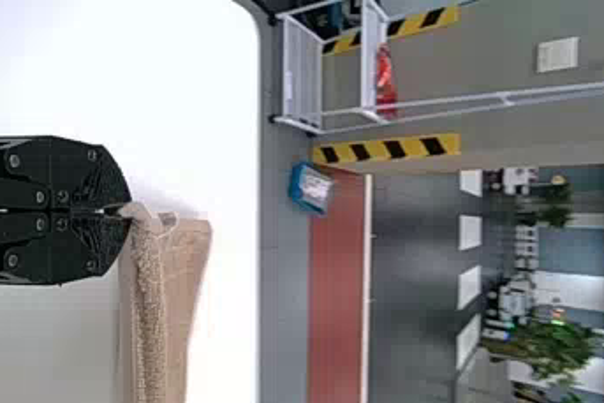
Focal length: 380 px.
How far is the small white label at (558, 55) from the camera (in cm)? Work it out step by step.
Actual size ≈ 11.9 cm
Edges: (556, 41), (560, 69)
Size in pixels = sqrt((560 - 556)^2 + (69 - 41)^2) = 28 px
Depth = focal length * actual size / size in pixels = 380 * 11.9 / 28 = 161.5 cm
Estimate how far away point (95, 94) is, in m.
0.377
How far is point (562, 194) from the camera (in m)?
10.999
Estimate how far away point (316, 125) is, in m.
2.188
